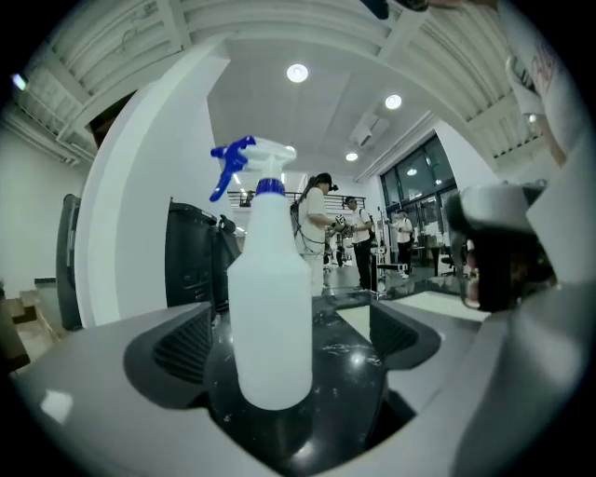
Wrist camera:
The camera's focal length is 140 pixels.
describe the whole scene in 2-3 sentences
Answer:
A wide fisheye view shows a white spray bottle with a blue trigger and collar on a shiny black surface, with ridged dark gripper pads on either side. Behind it is a white room with round ceiling lights, dark-framed windows and several people standing around. A large dark bin-like object is on the left, and part of a person or their clothing shows at the upper right.
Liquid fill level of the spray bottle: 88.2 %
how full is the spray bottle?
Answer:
The spray bottle is 88.2 % full.
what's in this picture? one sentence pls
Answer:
A white spray bottle with a blue trigger stands on a dark, glossy surface between the gripper's jaws, with people standing in a bright room behind it.
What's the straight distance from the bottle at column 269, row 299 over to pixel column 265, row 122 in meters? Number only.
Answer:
5.47
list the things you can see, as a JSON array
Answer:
["white spray bottle with blue trigger", "black glossy surface", "gripper jaws with ridged pads", "people", "ceiling lights", "windows", "dark bin-like object", "white walls"]
